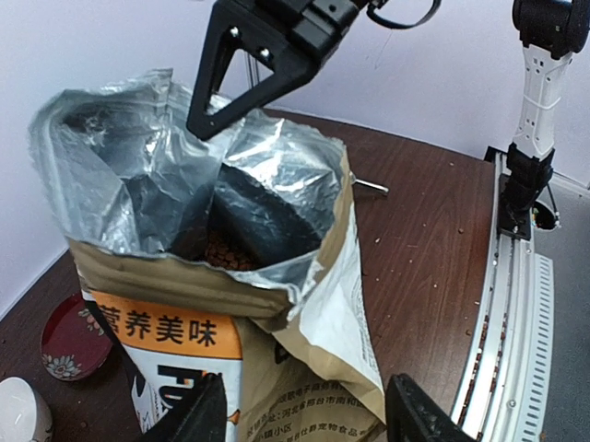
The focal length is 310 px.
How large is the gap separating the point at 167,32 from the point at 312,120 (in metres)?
0.45

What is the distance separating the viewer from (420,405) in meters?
0.07

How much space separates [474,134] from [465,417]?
2.172 feet

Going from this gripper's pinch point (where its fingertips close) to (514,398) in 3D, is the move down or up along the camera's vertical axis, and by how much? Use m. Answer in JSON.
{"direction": "down", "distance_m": 0.155}

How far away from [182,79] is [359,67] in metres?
0.45

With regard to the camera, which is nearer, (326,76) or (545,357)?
(545,357)

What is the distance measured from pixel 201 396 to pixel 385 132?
846mm

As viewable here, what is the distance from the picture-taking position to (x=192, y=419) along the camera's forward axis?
64mm

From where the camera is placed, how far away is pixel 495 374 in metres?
0.32

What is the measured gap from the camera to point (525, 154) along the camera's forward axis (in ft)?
1.37

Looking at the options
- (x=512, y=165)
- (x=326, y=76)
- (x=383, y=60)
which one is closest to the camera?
(x=512, y=165)

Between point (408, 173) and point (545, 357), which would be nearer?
point (545, 357)

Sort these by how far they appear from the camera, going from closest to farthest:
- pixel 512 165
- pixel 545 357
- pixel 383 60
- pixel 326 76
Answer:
pixel 545 357 → pixel 512 165 → pixel 383 60 → pixel 326 76

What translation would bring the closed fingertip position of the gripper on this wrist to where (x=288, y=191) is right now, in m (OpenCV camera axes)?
(-0.010, -0.076, 0.086)

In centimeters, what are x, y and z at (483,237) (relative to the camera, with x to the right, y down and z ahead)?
(31.4, 1.2, 47.9)

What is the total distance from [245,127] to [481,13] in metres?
0.67

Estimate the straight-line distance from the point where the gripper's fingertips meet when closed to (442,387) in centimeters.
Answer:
30.7

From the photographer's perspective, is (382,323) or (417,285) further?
(417,285)

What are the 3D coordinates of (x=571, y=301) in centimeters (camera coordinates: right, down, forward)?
(43.4, 11.5, 36.5)

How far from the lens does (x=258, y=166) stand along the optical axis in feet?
0.59

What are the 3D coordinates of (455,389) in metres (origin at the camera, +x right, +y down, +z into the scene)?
(0.183, 0.191, 0.309)

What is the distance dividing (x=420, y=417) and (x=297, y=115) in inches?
34.01

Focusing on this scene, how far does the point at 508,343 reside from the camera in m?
0.34

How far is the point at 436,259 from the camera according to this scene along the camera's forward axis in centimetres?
45.3

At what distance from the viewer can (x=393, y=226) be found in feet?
1.66

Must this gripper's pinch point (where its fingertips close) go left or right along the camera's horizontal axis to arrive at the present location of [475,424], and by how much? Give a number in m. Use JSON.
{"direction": "right", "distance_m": 0.198}

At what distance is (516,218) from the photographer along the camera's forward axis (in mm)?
482
